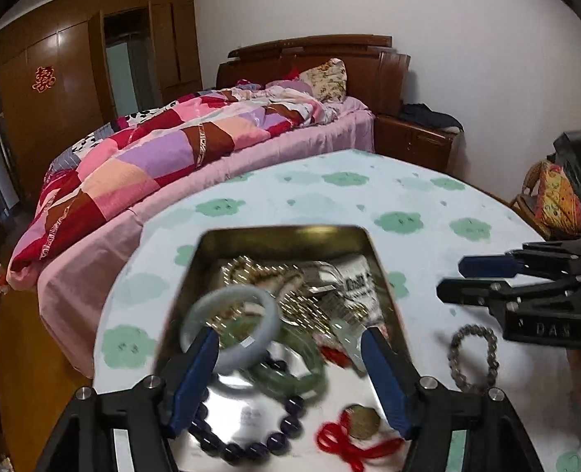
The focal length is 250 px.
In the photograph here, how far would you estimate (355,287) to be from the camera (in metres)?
0.215

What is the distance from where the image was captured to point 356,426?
4.76 inches

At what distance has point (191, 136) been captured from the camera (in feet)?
2.774

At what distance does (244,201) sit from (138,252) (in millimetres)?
155

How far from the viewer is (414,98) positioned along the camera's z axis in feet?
5.005

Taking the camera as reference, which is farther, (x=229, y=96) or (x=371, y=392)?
(x=229, y=96)

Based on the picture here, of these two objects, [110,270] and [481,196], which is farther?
[110,270]

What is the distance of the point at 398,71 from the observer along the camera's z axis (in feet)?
4.406

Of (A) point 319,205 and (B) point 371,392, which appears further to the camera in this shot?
(A) point 319,205

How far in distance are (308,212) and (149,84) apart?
3.444 metres

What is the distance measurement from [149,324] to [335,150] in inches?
50.54

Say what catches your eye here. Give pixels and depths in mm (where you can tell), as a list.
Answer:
- pale bangle (230, 331)
- tin (286, 236): 230 mm

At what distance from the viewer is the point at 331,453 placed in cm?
10.7

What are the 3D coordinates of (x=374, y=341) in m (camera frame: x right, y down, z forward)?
(0.036, 0.044, 0.097)

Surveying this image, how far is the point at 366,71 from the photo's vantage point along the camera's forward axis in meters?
1.449

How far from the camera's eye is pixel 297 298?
0.633ft

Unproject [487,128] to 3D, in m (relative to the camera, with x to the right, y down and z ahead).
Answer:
(1.350, -0.800, 1.253)

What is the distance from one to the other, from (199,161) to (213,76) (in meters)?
2.757
